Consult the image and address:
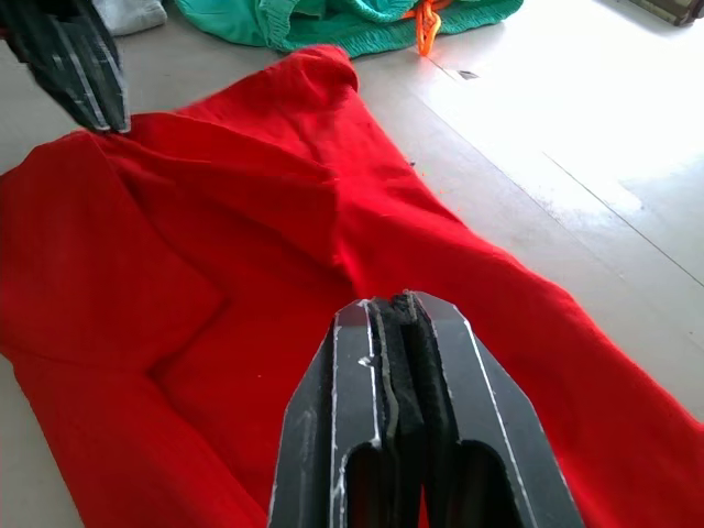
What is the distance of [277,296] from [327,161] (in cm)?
8.2

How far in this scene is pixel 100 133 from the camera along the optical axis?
20.4 cm

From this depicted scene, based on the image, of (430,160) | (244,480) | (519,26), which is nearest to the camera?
(244,480)

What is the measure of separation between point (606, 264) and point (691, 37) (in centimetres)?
32.7

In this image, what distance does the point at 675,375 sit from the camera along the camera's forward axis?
18.7 centimetres

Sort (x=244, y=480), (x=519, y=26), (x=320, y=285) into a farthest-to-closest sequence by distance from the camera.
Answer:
(x=519, y=26) > (x=320, y=285) > (x=244, y=480)

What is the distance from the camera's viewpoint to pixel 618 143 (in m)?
0.288

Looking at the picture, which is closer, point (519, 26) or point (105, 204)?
point (105, 204)

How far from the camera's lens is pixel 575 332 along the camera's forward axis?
0.168m

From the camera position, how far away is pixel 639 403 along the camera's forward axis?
0.159 m

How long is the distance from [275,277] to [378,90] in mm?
179

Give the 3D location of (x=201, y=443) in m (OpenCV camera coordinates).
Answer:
(-0.052, 0.063, 0.149)

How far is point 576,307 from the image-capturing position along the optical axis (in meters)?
0.174

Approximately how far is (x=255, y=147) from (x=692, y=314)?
230mm

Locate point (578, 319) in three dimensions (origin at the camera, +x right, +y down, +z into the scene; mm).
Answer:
(90, 23, 170)

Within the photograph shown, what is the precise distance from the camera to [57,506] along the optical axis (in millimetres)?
133

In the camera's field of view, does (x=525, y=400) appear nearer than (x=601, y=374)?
Yes

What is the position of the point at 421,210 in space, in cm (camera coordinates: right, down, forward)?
(3.5, -2.6, 21.4)

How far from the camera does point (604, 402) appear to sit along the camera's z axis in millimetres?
162

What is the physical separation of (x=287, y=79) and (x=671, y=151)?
0.850ft

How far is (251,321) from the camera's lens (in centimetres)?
18.0

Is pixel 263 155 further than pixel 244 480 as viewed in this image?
Yes

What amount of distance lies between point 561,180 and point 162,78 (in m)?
0.269
